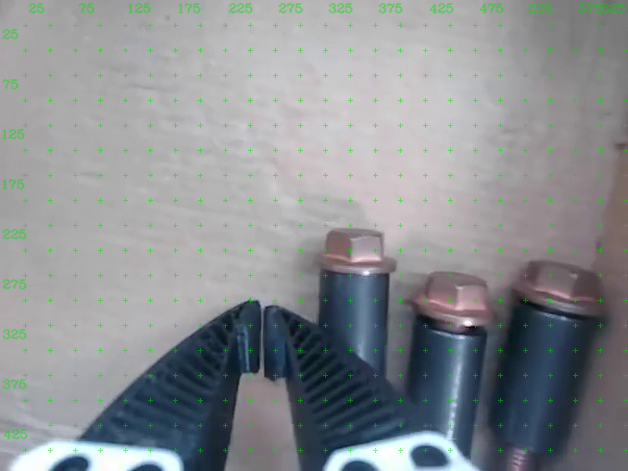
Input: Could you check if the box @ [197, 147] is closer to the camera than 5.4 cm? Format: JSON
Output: {"estimate": false}
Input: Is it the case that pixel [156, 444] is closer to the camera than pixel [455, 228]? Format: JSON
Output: {"estimate": true}
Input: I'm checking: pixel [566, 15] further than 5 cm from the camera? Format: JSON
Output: {"estimate": true}
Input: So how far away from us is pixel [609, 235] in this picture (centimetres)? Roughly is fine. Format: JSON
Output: {"estimate_cm": 12}
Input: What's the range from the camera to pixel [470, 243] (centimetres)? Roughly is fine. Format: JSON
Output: {"estimate_cm": 13}
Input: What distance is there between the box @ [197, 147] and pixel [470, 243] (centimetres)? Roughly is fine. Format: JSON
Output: {"estimate_cm": 9}
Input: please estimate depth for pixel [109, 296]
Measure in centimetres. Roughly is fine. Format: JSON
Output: {"estimate_cm": 14}
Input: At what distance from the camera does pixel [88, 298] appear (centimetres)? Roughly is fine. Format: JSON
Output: {"estimate_cm": 14}
